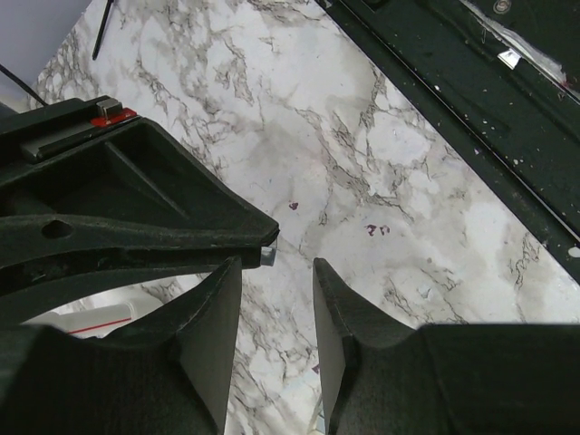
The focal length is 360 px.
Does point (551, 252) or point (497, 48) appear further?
point (497, 48)

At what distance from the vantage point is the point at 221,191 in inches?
6.07

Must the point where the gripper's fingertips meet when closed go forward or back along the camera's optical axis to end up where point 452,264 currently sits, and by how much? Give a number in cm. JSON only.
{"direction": "forward", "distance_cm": 13.3}

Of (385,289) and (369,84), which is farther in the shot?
(369,84)

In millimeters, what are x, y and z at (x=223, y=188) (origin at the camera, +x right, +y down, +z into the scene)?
(-30, -14, 155)

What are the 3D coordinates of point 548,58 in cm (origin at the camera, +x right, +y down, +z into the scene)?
(19.1, -12.2, 26.2)

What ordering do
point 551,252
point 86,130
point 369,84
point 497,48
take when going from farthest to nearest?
point 369,84 → point 497,48 → point 551,252 → point 86,130

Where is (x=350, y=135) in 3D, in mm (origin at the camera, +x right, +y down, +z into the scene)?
(53, -80, 328)

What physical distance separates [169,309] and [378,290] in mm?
242

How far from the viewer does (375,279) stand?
30.7cm

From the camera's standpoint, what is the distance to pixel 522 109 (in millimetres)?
270

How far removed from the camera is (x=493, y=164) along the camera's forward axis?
27.7 centimetres

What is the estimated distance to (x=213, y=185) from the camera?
155 mm

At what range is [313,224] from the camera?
337 millimetres

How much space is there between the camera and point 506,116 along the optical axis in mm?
275

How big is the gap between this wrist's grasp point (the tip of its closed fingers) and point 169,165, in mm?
68

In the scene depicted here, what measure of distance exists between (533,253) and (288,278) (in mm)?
202

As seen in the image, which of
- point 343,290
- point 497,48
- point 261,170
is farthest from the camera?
point 261,170

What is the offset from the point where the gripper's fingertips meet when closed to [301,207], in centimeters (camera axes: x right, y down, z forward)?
(1.5, -3.3, 19.5)

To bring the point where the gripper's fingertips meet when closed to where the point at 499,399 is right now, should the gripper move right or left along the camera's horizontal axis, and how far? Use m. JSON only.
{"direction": "right", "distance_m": 0.025}

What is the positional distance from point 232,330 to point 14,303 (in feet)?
0.28

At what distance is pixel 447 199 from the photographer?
0.944 ft

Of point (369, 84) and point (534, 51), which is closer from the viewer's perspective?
point (534, 51)

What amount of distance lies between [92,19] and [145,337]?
0.60 metres

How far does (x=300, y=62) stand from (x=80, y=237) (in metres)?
0.30

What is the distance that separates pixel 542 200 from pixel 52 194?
305 millimetres

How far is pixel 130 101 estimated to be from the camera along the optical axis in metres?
0.46
